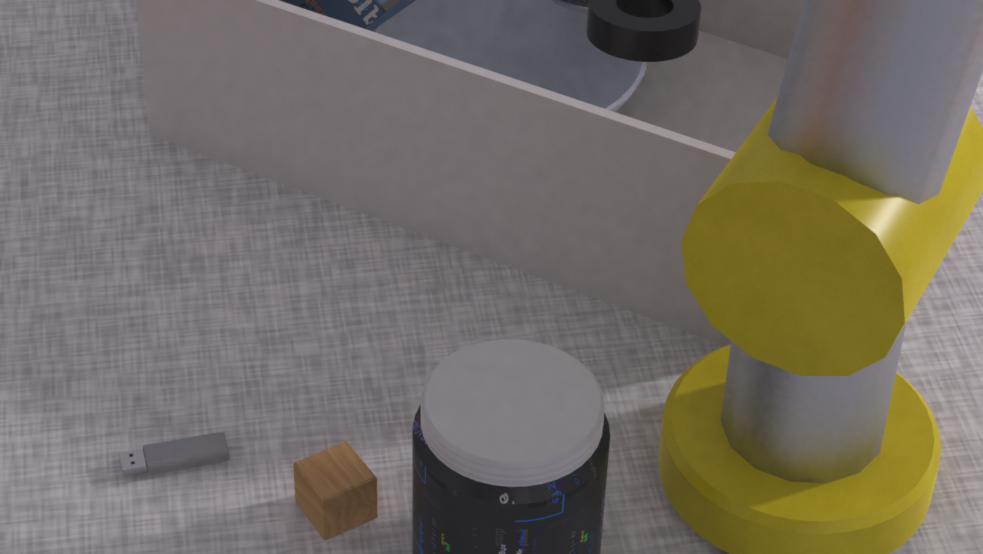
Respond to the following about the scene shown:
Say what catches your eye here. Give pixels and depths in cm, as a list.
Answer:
- jar (510, 453): 91.2 cm
- block (335, 490): 100.7 cm

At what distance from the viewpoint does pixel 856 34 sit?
84.6cm

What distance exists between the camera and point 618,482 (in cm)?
105.5

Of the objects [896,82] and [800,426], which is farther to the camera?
[800,426]

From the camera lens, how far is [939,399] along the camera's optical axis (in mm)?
1104

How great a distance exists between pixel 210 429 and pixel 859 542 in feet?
1.06

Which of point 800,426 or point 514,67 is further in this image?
point 514,67

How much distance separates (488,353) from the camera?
0.96m

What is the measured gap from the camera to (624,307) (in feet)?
3.77

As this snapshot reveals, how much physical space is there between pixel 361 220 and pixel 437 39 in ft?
0.50

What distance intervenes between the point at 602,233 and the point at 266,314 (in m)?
0.18

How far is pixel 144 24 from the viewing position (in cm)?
120.1

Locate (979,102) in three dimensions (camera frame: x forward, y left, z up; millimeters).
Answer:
(1299, -293, 105)

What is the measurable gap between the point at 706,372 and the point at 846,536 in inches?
4.56

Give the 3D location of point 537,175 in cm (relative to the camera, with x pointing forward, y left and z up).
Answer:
(112.4, -2.4, 5.3)

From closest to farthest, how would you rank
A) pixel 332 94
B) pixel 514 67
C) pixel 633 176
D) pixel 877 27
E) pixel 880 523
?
pixel 877 27, pixel 880 523, pixel 633 176, pixel 332 94, pixel 514 67

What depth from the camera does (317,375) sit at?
1106 millimetres

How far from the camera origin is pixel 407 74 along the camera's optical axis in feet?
3.70
